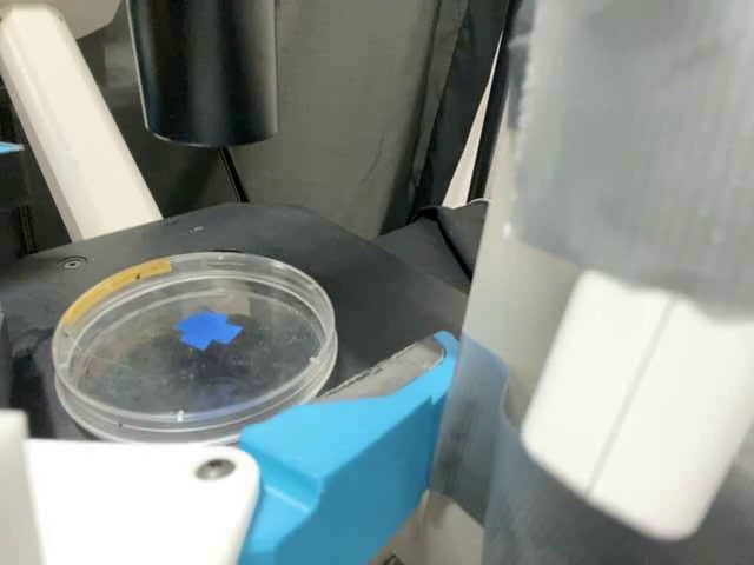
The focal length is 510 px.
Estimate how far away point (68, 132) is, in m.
0.28
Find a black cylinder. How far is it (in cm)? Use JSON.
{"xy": [205, 71], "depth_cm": 16.0}
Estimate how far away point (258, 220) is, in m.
0.30
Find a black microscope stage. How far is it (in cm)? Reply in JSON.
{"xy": [384, 283], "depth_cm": 25.5}
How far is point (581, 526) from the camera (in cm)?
8.6
